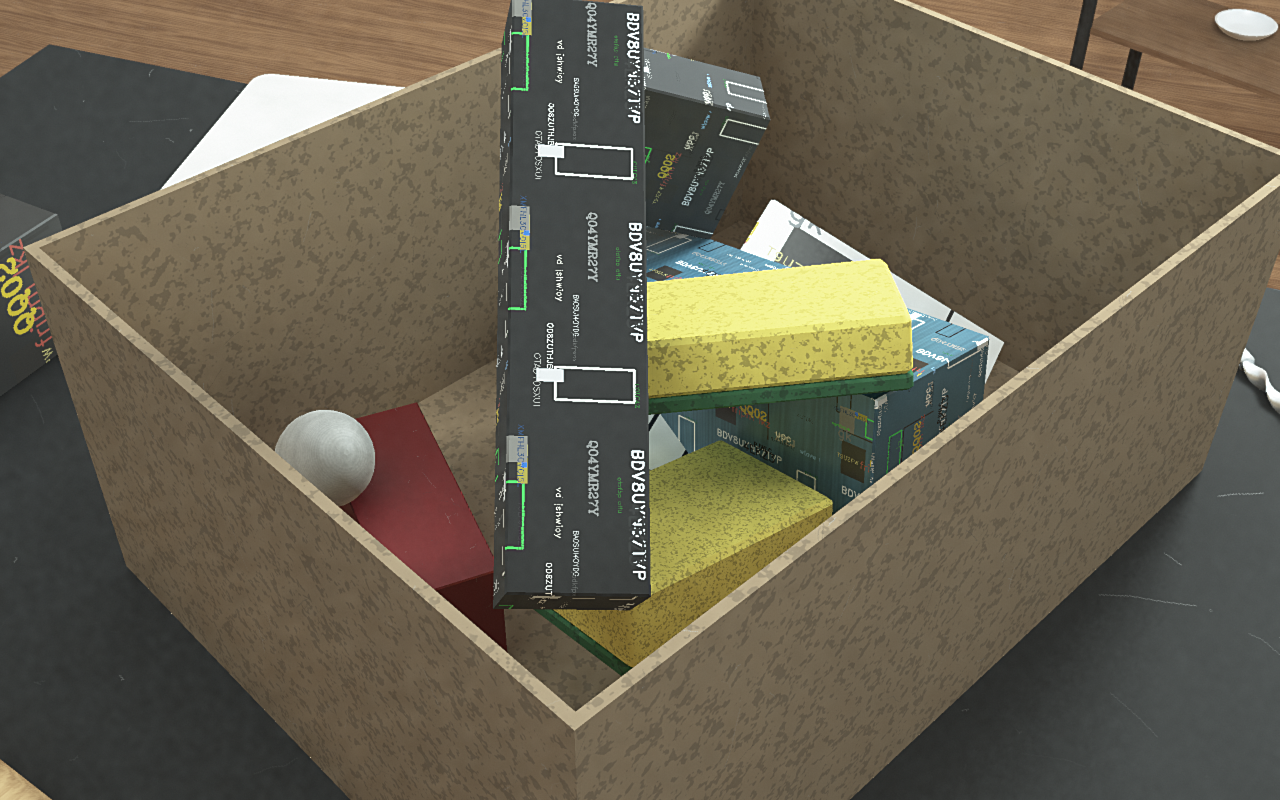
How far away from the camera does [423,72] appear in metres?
2.404

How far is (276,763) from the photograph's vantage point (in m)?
0.565

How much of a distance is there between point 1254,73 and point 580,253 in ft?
5.719

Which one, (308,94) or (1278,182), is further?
(308,94)

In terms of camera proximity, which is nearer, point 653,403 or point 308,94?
point 653,403

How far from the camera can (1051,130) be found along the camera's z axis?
2.177ft

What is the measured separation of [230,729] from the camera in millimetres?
577

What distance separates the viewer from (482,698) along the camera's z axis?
40.7 centimetres

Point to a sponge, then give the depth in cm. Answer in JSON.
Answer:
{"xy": [776, 337], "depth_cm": 50.6}

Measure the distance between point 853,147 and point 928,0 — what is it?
6.550 feet

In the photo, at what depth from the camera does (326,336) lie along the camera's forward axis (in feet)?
2.159

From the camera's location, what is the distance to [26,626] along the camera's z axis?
61.7 cm

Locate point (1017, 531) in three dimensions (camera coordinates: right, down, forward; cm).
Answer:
(14.1, 4.9, 54.4)

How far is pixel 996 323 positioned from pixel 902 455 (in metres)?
0.224

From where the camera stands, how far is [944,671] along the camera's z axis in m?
0.562

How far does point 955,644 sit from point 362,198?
1.023 ft

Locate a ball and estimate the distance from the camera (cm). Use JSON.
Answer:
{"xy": [329, 453], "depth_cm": 56.6}

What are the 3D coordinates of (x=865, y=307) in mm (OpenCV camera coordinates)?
(80, -33, 516)

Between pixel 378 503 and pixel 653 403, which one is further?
pixel 378 503
